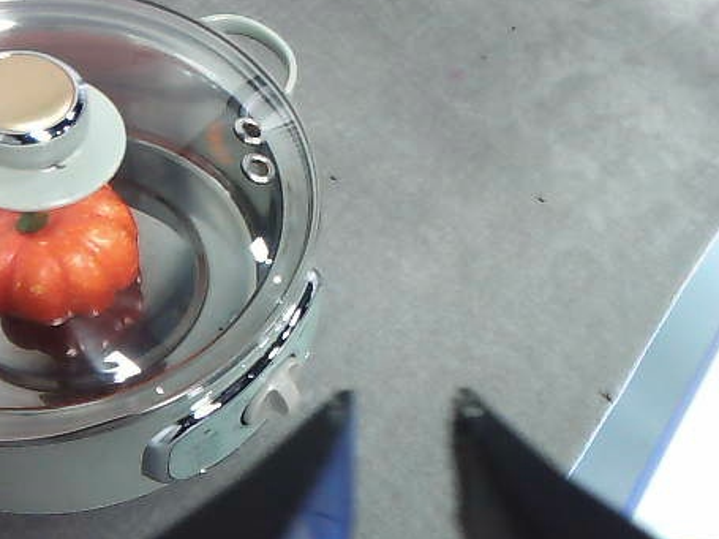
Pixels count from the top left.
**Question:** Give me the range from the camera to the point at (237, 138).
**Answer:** About 39.4 centimetres.

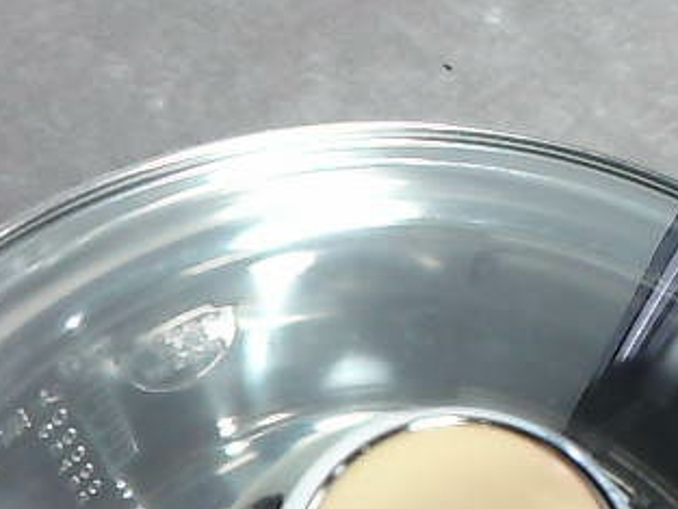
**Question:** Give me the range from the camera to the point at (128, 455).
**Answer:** About 21.8 centimetres.

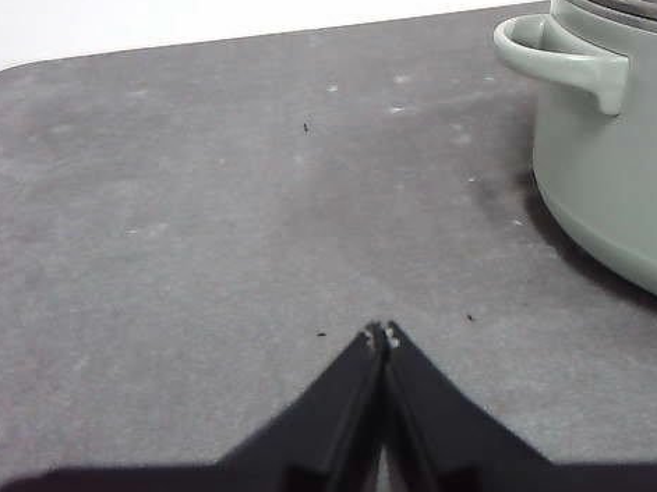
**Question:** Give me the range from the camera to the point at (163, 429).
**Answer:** About 28.4 centimetres.

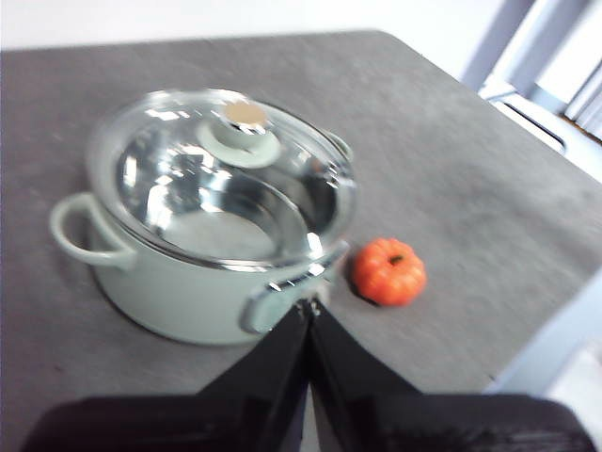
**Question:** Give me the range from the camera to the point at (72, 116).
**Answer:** About 59.8 centimetres.

